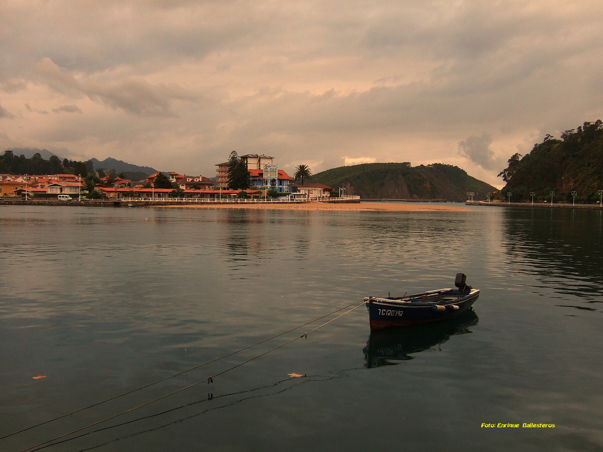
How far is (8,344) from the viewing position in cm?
1349

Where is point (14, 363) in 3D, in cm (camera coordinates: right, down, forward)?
(-805, 387, 1209)

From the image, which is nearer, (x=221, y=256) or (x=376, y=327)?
(x=376, y=327)

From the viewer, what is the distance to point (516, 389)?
1114 centimetres

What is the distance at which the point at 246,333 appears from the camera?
1489 centimetres

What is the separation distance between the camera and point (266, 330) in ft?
50.1

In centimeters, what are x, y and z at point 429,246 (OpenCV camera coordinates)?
(1221, 194, 4128)

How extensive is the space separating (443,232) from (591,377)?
47.7m

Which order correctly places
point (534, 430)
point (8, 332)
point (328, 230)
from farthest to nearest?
1. point (328, 230)
2. point (8, 332)
3. point (534, 430)

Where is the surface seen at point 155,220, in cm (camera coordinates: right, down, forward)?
(-2485, -97, 7362)

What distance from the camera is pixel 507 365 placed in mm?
12719

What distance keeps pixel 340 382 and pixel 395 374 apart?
174cm

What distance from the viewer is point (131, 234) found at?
49125 mm

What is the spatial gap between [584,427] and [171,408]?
9.18 metres

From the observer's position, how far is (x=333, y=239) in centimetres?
4644

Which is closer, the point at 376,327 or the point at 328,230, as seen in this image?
the point at 376,327

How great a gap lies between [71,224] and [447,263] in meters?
52.8

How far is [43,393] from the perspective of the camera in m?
10.3

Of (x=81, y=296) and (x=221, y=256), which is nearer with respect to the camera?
(x=81, y=296)

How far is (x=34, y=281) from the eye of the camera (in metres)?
23.2

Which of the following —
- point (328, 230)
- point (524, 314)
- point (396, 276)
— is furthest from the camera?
point (328, 230)

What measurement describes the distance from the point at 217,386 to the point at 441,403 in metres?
5.52

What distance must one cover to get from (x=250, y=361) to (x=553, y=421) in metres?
7.68
